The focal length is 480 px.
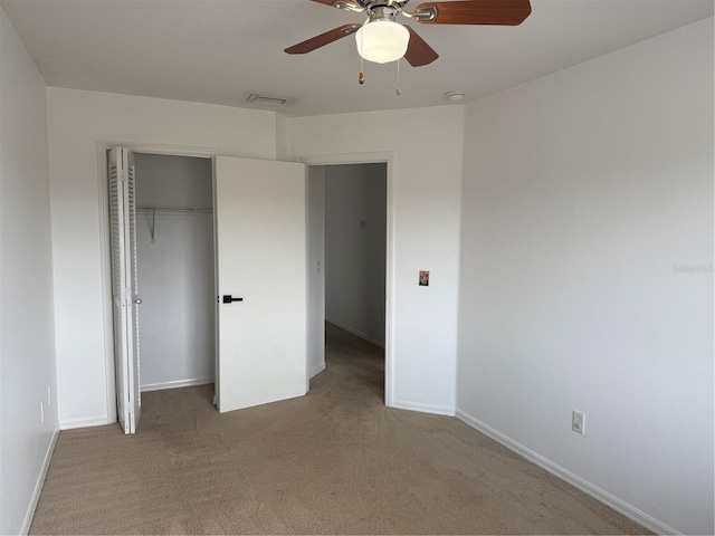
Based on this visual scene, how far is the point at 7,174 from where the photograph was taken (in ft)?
7.07

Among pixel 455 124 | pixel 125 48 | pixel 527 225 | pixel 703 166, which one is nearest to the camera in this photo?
pixel 703 166

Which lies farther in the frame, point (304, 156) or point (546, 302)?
point (304, 156)

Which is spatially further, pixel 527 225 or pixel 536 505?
pixel 527 225

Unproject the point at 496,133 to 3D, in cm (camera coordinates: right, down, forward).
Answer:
(95, -92, 327)

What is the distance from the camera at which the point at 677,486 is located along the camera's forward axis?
2.27 metres

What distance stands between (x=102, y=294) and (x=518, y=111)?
316 cm

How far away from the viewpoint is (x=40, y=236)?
292 centimetres

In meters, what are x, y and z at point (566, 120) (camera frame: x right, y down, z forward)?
(1.21, -0.85, 2.75)

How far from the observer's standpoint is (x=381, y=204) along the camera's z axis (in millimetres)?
5648

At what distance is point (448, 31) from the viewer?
2256 millimetres

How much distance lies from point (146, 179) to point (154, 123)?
72 centimetres

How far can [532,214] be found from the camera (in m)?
2.99

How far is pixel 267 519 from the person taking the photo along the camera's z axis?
240 cm

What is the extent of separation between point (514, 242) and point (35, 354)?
294cm

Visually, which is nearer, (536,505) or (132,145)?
(536,505)

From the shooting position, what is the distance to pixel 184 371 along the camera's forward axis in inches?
171

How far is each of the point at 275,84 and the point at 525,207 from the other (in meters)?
1.81

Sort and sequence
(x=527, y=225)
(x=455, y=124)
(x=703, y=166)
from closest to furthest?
(x=703, y=166), (x=527, y=225), (x=455, y=124)

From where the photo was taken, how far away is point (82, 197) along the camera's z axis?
3.35 m

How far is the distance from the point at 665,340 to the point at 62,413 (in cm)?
383

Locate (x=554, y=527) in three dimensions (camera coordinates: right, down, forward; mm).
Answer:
(976, 1286, 2359)

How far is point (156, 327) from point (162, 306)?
0.19 metres
